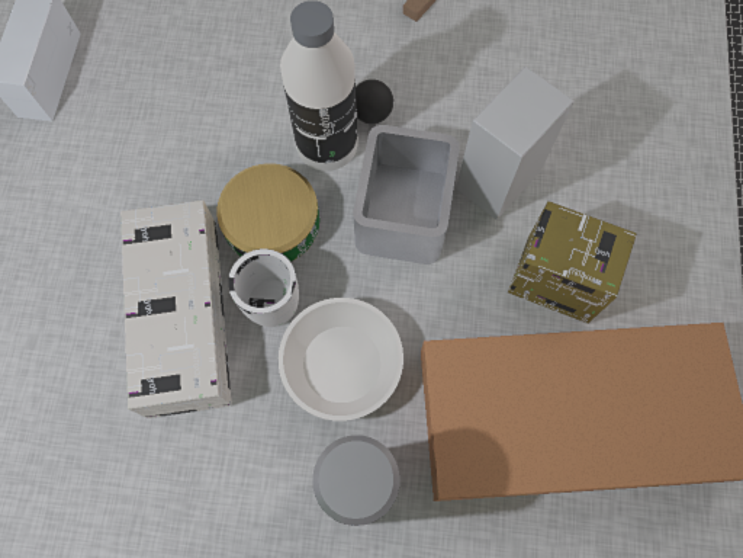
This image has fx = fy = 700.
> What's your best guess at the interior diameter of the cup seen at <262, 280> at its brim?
4.4 centimeters
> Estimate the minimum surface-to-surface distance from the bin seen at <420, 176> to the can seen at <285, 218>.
3.3 centimeters
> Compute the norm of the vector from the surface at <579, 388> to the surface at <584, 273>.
8.7 centimeters
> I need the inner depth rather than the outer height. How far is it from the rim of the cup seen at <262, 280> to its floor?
5.3 centimeters
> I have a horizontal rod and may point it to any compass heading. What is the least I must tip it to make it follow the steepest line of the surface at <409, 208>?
0 degrees
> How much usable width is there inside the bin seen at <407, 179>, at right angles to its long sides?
6.1 centimeters
